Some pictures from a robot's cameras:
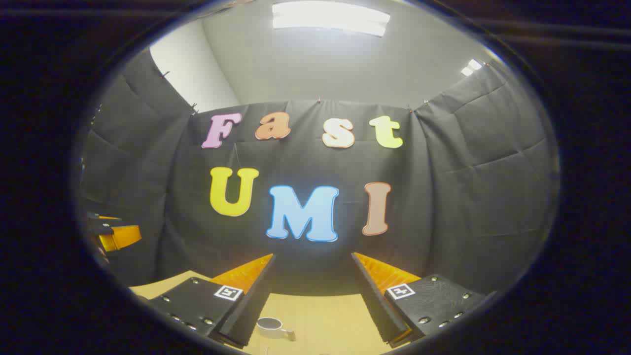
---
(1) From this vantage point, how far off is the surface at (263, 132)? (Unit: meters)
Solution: 0.994 meters.
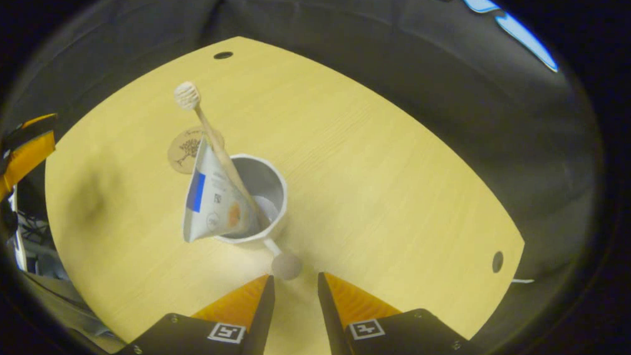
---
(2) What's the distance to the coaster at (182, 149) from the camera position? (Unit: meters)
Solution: 0.266 meters.
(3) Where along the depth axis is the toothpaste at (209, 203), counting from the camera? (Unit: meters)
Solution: 0.078 meters.
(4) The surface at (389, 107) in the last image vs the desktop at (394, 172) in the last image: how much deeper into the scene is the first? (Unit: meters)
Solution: 0.084 meters.
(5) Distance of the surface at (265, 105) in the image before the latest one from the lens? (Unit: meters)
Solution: 1.217 meters.
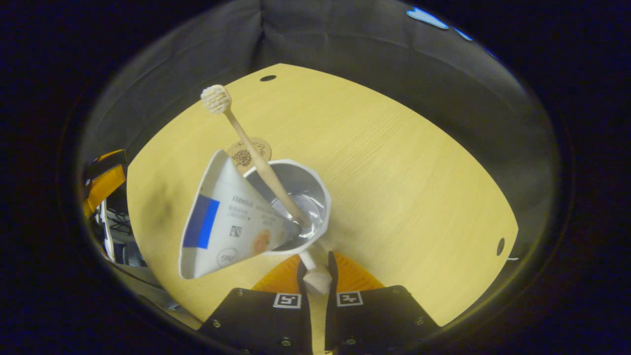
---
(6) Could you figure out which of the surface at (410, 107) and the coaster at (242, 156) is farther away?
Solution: The surface at (410, 107).
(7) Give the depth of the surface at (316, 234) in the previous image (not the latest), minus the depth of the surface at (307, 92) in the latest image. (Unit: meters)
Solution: -0.095 meters.
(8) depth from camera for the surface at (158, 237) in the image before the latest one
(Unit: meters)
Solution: 0.198 meters.
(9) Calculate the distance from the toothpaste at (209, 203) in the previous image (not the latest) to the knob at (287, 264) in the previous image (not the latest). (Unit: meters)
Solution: 0.077 meters.
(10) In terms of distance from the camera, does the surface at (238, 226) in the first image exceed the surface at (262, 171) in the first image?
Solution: No.
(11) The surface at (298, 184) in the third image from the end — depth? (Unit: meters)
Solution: 0.821 meters.
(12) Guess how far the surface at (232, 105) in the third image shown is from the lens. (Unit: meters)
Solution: 0.341 meters.
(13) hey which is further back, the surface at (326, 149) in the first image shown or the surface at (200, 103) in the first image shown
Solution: The surface at (200, 103) in the first image shown.
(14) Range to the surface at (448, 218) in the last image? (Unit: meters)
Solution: 0.192 meters.
